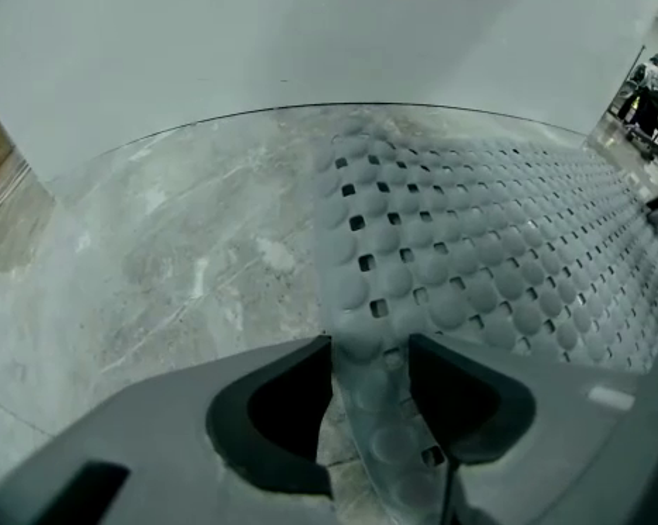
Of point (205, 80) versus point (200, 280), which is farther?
point (205, 80)

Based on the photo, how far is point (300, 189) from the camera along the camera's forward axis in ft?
0.556

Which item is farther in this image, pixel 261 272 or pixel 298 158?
pixel 298 158

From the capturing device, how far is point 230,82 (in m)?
0.200

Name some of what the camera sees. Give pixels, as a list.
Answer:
- mat [512,272]

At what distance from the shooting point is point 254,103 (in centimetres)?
22.9

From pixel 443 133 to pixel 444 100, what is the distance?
0.304 feet

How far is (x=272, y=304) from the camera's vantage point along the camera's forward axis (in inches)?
5.12

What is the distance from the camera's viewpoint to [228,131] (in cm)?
21.7

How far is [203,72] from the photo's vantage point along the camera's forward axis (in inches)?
7.14

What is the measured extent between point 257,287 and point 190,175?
0.465 feet

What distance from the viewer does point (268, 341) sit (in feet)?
0.408

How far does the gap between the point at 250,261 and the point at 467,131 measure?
0.311m

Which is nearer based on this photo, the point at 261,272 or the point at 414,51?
the point at 261,272

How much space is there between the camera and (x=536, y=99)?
0.215 meters

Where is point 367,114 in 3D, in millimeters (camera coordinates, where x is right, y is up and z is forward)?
(43, 189, 229)

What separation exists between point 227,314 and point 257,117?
23.6 cm

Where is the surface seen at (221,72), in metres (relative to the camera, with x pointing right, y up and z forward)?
(-0.139, 0.218, 0.187)
